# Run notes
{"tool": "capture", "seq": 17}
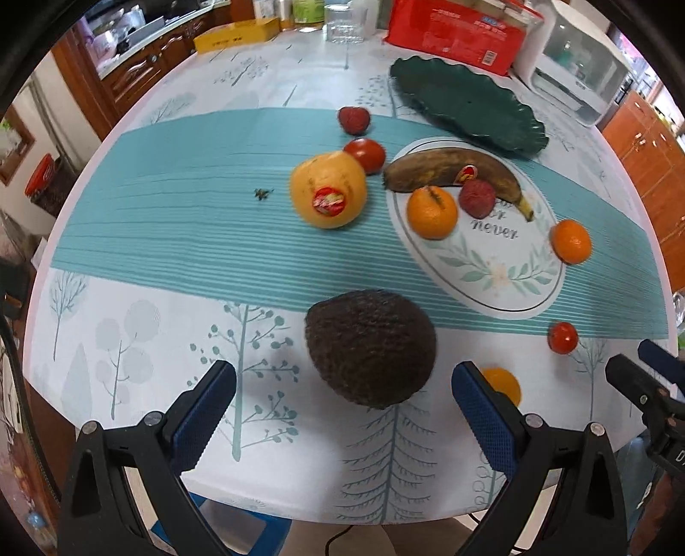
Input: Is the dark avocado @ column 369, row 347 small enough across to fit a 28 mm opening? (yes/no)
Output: No
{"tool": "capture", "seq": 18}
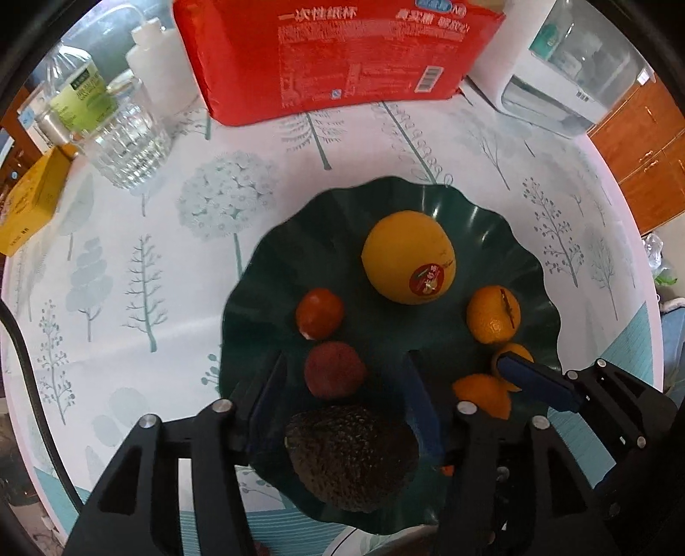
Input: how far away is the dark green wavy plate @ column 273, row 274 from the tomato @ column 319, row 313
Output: About 37 mm apart.
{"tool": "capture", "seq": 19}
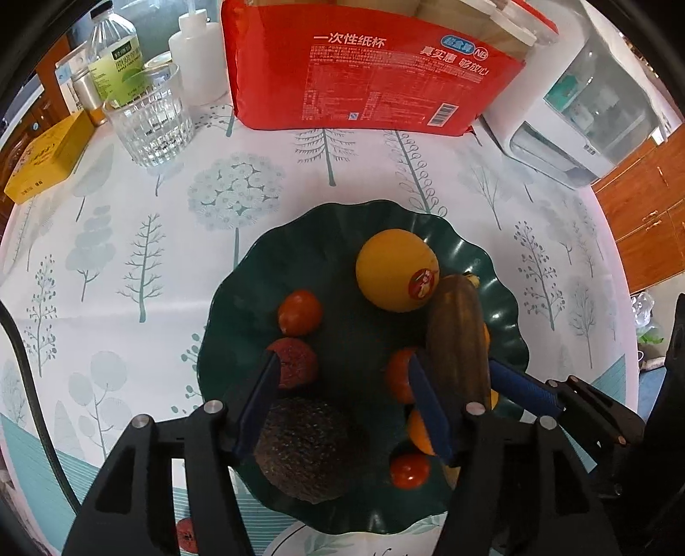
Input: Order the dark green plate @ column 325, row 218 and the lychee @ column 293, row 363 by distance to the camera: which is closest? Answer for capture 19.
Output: The lychee is nearer.
